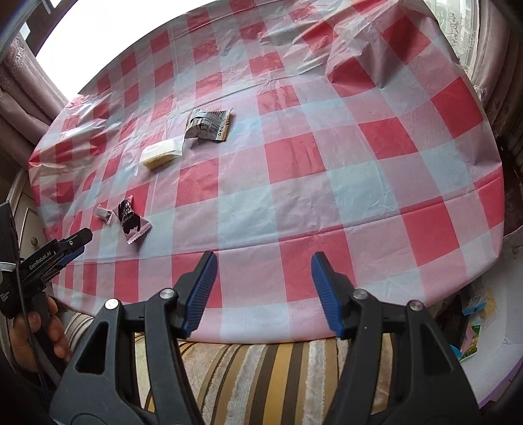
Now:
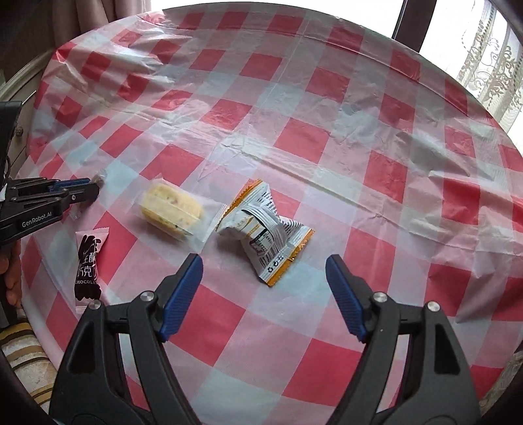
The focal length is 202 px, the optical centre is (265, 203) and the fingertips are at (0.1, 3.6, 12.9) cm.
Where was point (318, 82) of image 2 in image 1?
[199, 55]
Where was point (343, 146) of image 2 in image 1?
[232, 71]
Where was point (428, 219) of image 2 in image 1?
[306, 60]
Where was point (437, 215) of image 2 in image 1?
[310, 54]
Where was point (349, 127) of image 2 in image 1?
[229, 60]
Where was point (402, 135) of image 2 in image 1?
[263, 39]
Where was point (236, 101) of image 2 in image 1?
[163, 99]
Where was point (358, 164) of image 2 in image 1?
[244, 71]
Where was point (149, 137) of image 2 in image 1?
[128, 151]
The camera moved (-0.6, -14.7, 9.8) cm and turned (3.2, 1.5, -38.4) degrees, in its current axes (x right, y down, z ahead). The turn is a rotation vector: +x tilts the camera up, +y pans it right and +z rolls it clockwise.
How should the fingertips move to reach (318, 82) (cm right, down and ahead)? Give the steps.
In image 1: (199, 55)
Lens distortion: too large to triangulate
Estimated depth ≈ 25.3 cm
Right of the camera ≈ 7.9 cm
Down from the camera ≈ -17.9 cm
From the fingertips = (right, down, depth) − fingertips = (7.9, -17.9, 25.3) − (0.1, 3.6, 12.9) = (7.8, -21.5, 12.4) cm
Would closing now pinch that exact spot? no
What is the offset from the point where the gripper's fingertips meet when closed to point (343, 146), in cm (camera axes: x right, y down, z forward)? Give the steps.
In image 1: (232, 71)
Lens distortion: too large to triangulate
Estimated depth ≈ 22.6 cm
Right of the camera ≈ 9.6 cm
Down from the camera ≈ -6.9 cm
From the fingertips = (right, down, depth) − fingertips = (9.6, -6.9, 22.6) − (0.1, 3.6, 12.9) = (9.5, -10.5, 9.7) cm
Would closing now pinch that exact spot? no
